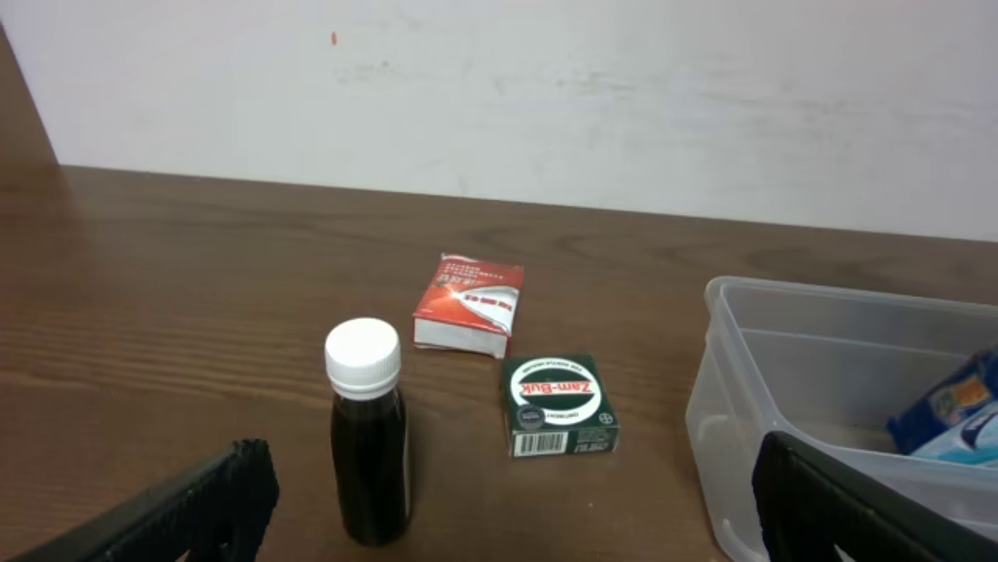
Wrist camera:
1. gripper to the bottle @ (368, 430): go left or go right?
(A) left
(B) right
A
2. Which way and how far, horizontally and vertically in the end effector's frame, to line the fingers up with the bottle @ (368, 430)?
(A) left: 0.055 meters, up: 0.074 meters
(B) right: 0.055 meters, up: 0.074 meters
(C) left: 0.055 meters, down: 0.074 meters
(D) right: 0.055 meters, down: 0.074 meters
C
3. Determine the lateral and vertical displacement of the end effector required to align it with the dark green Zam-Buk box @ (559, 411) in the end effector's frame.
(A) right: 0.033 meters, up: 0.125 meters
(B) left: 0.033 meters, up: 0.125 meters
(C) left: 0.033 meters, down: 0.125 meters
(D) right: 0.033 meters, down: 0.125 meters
D
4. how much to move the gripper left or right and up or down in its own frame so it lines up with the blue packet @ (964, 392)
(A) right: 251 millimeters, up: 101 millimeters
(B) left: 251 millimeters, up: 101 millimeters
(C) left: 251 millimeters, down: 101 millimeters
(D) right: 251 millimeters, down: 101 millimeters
D
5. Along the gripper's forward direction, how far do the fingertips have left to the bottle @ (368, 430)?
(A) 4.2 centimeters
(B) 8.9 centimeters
B
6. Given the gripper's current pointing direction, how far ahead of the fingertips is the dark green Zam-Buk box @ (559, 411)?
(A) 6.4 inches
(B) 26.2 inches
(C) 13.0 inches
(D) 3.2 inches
A
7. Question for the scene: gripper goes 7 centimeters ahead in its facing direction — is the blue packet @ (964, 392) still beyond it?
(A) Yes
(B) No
A
